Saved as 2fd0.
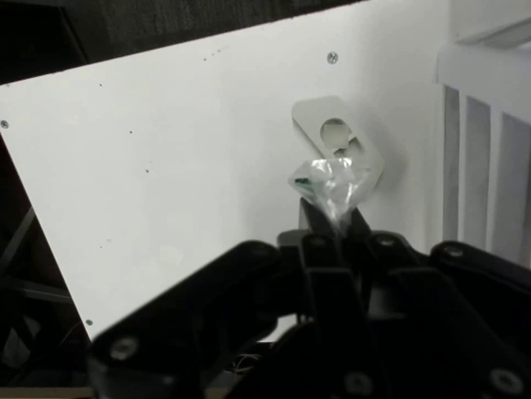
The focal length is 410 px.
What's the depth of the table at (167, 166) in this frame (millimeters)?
Its depth is about 353 millimetres.

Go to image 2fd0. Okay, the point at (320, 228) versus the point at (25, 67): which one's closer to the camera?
The closer one is the point at (320, 228).

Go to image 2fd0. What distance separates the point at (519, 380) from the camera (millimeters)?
Somewhere near 69 millimetres.

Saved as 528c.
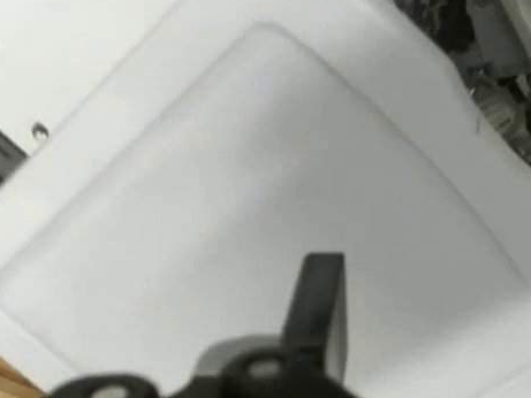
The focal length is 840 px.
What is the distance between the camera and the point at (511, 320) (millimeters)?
269 millimetres from the camera.

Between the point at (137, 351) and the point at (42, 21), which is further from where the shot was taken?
The point at (42, 21), I'd say.

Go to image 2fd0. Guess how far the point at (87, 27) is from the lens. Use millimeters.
Depth: 1092 millimetres.

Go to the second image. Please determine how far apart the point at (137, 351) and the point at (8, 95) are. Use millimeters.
Roughly 227 millimetres in a straight line.

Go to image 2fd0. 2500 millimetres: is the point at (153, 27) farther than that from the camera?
no

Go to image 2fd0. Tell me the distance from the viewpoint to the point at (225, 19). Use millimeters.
About 1034 millimetres.

